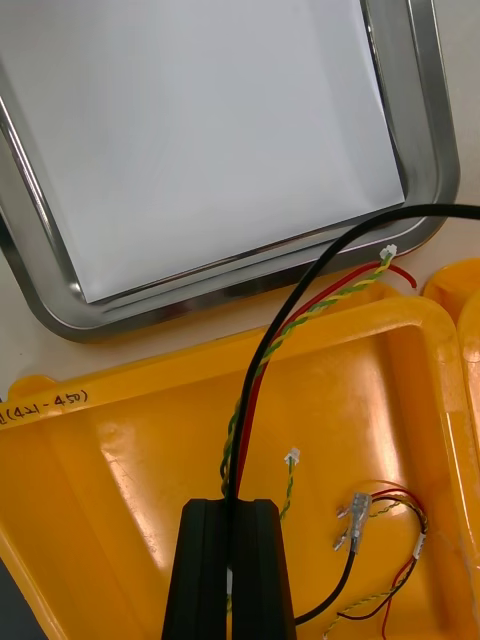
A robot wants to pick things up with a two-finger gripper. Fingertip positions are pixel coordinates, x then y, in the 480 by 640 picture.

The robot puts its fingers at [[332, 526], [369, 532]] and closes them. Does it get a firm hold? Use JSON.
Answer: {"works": true}

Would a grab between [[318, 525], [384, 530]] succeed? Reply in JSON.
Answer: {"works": true}

